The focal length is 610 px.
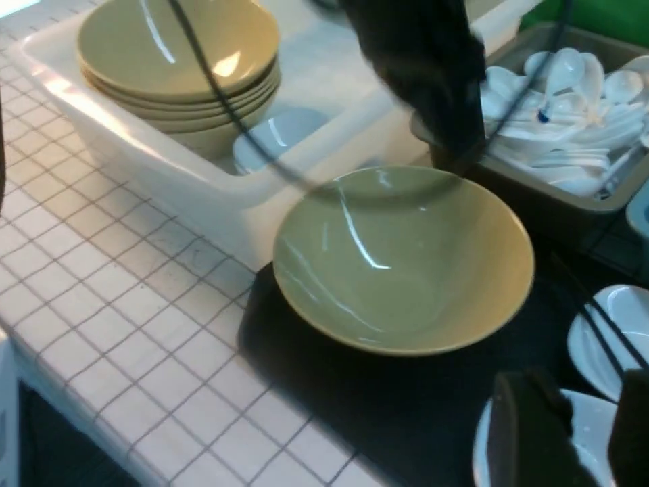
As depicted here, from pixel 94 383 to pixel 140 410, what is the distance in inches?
2.23

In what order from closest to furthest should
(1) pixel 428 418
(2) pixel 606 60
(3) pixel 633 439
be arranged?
(3) pixel 633 439, (1) pixel 428 418, (2) pixel 606 60

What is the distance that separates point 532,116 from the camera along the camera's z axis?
647 mm

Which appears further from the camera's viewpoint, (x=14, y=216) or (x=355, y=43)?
(x=355, y=43)

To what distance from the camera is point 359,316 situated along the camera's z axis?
1.854ft

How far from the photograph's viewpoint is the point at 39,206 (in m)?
0.736

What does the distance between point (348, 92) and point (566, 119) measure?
31.7 cm

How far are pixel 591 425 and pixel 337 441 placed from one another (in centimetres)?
20.0

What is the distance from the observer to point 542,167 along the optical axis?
606 mm

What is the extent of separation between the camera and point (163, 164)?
21.66 inches

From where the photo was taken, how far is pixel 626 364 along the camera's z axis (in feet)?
1.668

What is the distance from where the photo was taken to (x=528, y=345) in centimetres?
54.3

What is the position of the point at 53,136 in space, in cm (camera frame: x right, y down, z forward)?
(-36.0, -14.2, 83.6)

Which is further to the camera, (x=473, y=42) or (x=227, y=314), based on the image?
(x=227, y=314)

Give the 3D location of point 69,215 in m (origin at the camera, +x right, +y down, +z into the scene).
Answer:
(-0.293, -0.032, 0.720)

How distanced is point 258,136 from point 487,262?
0.301 meters

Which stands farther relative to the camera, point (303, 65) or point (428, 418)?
point (303, 65)

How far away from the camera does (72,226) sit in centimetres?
70.7

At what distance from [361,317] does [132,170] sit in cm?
33.4

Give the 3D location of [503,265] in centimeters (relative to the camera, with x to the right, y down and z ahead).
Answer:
(15.6, 1.9, 52.8)

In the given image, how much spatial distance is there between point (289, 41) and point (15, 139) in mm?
415

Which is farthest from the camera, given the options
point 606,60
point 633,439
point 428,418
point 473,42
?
point 606,60

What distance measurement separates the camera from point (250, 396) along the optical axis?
0.534m
